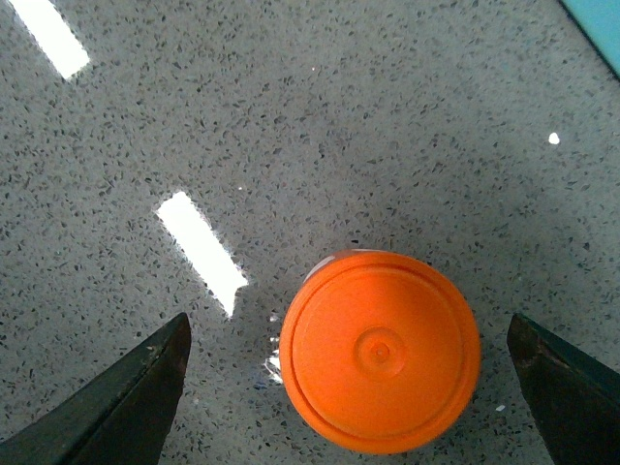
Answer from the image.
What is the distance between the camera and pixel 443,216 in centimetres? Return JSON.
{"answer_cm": 16.4}
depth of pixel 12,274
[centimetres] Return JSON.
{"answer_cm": 16.7}
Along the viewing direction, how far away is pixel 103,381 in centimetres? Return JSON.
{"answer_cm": 7.2}
